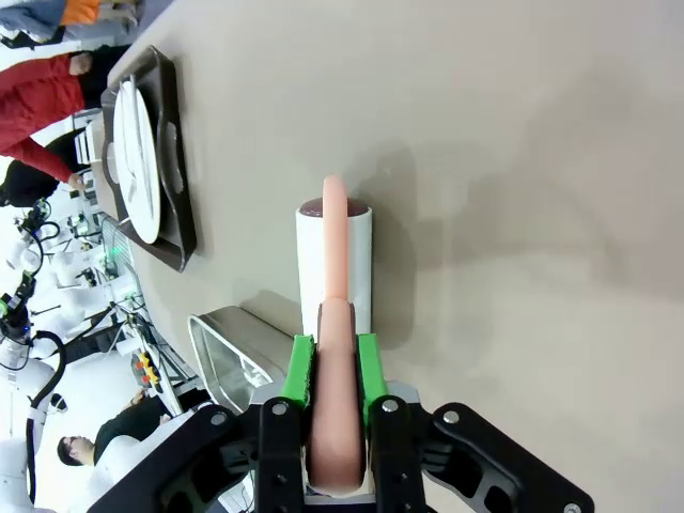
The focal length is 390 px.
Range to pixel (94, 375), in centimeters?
381.4 centimeters

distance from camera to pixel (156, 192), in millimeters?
480 millimeters

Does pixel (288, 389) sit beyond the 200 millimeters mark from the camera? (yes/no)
no

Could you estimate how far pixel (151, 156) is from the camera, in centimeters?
46.4 centimeters

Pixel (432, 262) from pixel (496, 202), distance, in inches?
2.1 inches

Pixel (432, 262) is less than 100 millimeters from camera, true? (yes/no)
no

